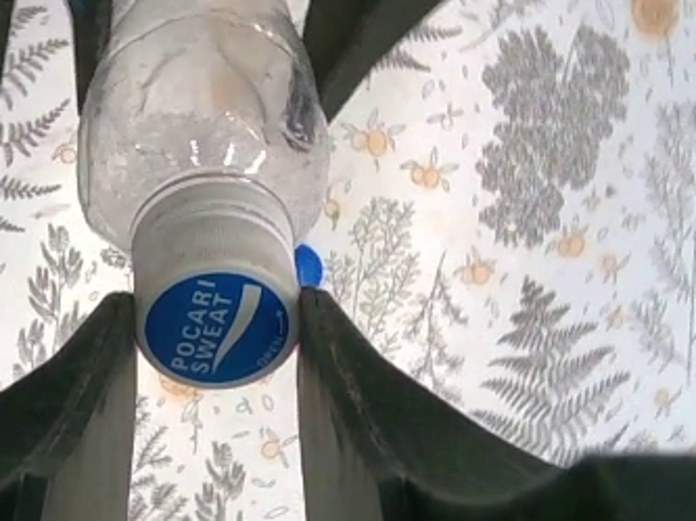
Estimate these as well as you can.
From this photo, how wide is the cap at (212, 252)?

about 2.8 cm

